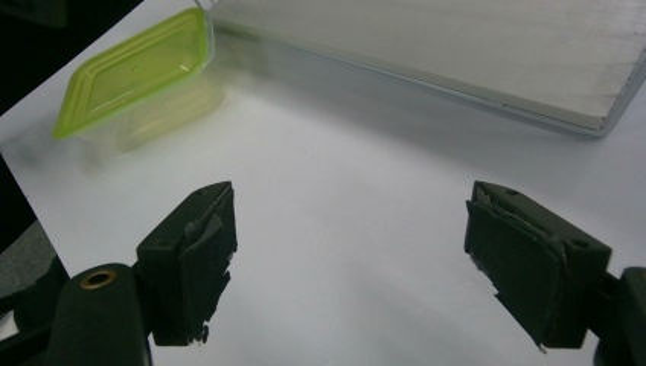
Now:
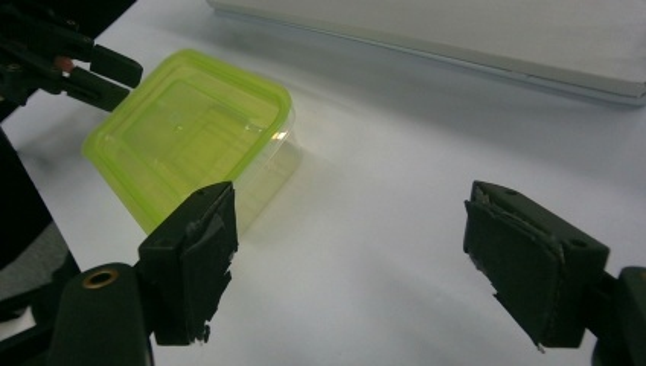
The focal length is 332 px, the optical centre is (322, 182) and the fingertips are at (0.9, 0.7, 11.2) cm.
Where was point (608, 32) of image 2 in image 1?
[573, 70]
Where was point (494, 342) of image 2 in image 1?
[471, 351]
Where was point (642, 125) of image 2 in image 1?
[600, 155]
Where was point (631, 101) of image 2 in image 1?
[591, 132]
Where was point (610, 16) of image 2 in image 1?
[574, 55]
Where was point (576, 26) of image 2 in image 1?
[546, 63]
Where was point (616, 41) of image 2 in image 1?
[579, 79]
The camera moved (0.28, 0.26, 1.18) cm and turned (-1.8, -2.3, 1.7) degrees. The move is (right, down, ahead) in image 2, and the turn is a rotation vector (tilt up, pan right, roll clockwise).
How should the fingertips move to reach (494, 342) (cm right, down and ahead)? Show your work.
Same point in image 1: (471, 351)
Lens distortion: small
Corrected for the turn = (471, 351) rotated by (1.8, 2.3, -1.7) degrees = (490, 336)
Shift in y = 336 − 342 = -6 px, too small to triangulate
Depth ≈ 14.3 cm
Right of the camera = (x − centre x) × depth ÷ focal length = (494 − 322) × 14.3 ÷ 332 = 7.4 cm
Down from the camera = (y − centre y) × depth ÷ focal length = (342 − 182) × 14.3 ÷ 332 = 6.9 cm
Offset = (right, down, depth) − fingertips = (7.4, 6.9, 14.3) − (0.9, 0.7, 11.2) = (6.5, 6.2, 3.1) cm
Would closing now pinch that exact spot? no
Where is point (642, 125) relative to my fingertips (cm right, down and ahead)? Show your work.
Same point in image 1: (600, 155)
Lens distortion: small, but there's too little parallax to triangulate reliably
Depth ≈ 16.2 cm
Right of the camera = (x − centre x) × depth ÷ focal length = (642 − 322) × 16.2 ÷ 332 = 15.6 cm
Down from the camera = (y − centre y) × depth ÷ focal length = (125 − 182) × 16.2 ÷ 332 = -2.8 cm
Offset = (right, down, depth) − fingertips = (15.6, -2.8, 16.2) − (0.9, 0.7, 11.2) = (14.7, -3.5, 5.0) cm
Would closing now pinch that exact spot? no
